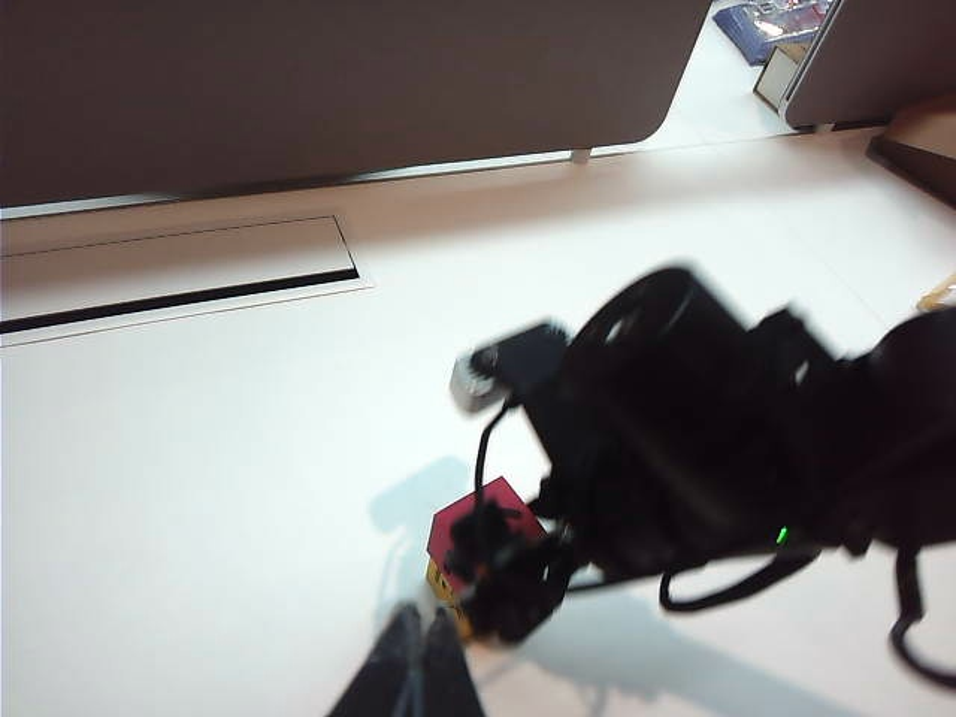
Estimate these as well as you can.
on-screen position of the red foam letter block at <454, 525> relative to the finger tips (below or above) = above
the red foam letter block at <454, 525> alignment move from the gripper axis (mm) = left by 13, then down by 183
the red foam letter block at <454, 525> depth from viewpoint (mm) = 376
